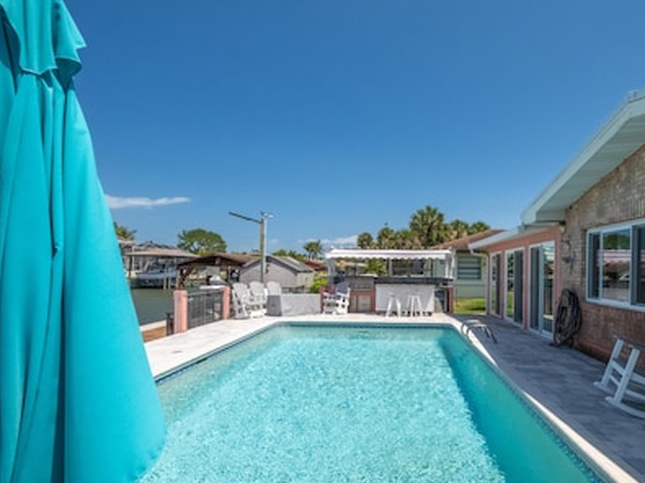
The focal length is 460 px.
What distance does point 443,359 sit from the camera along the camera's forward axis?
10612 mm

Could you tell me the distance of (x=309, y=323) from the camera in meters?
16.1

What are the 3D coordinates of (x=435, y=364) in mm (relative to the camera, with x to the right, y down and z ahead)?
(2609, 2833, 10055)

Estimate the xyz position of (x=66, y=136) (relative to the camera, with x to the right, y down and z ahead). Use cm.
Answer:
(-90, -37, 181)

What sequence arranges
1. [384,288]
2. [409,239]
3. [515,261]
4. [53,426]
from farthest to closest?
[409,239] → [384,288] → [515,261] → [53,426]

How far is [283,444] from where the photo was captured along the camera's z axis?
19.0ft

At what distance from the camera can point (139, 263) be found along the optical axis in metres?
66.8

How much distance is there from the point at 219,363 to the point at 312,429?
15.7ft

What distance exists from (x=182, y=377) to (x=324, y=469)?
479 cm

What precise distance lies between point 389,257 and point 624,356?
554 inches

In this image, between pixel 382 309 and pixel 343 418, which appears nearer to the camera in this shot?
pixel 343 418

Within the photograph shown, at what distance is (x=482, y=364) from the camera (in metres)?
9.26

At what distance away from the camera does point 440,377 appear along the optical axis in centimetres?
882

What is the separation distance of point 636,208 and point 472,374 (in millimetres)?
4445

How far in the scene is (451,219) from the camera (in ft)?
148

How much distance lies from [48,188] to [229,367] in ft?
30.2

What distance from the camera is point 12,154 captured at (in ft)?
5.52

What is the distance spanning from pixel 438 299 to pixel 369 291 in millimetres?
2980

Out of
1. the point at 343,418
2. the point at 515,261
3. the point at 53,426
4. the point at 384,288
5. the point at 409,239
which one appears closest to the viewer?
the point at 53,426

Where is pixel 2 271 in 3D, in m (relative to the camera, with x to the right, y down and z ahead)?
(-1.01, 0.10, 1.62)

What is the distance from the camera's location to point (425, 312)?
1832cm

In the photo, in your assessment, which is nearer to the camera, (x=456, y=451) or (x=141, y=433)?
(x=141, y=433)

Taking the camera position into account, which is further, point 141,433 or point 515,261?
point 515,261
